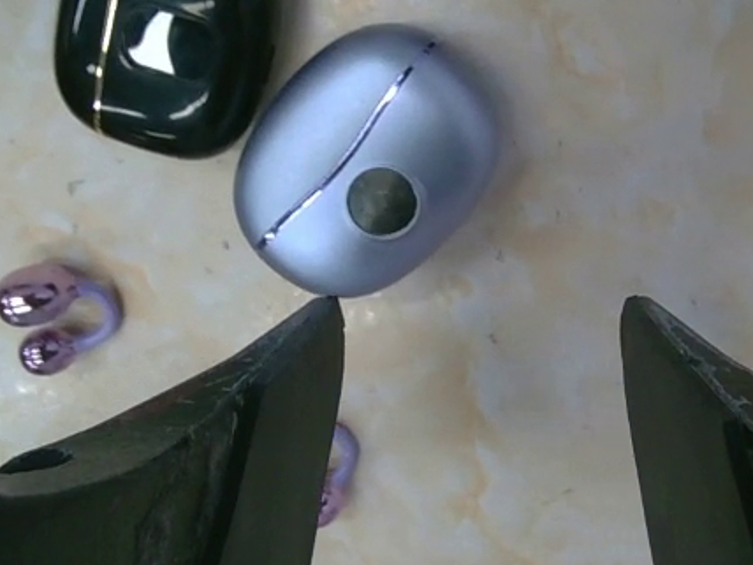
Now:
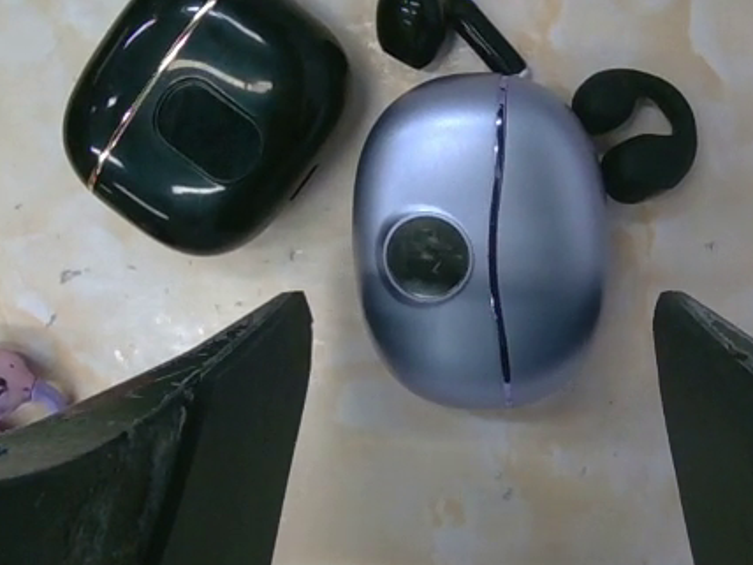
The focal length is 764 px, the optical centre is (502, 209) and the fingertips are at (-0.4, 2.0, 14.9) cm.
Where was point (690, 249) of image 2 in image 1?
out of view
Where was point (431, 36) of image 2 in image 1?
out of view
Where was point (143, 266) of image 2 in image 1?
[129, 157]
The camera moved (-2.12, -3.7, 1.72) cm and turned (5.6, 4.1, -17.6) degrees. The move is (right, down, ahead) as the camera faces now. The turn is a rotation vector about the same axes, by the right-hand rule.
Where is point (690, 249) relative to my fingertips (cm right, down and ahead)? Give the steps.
Same point in image 1: out of view, so can't triangulate
Estimated depth ≈ 15.9 cm
Right of the camera = (x - centre x) × depth / focal length = (690 - 502) × 15.9 / 764 = 3.9 cm
Down from the camera = (y - centre y) × depth / focal length = (249 - 209) × 15.9 / 764 = 0.8 cm
From the fingertips = (right, down, depth) - fingertips = (3.9, 0.8, 15.9) - (-0.4, 2.0, 14.9) = (4.3, -1.2, 1.0) cm
Is that point where the fingertips would close? no
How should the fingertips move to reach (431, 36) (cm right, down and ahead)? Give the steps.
Same point in image 1: out of view, so can't triangulate
Estimated depth ≈ 14.6 cm
Right of the camera = (x - centre x) × depth / focal length = (431 - 502) × 14.6 / 764 = -1.4 cm
Down from the camera = (y - centre y) × depth / focal length = (36 - 209) × 14.6 / 764 = -3.3 cm
From the fingertips = (right, down, depth) - fingertips = (-1.4, -3.3, 14.6) - (-0.4, 2.0, 14.9) = (-1.0, -5.3, -0.3) cm
Is that point where the fingertips would close? no
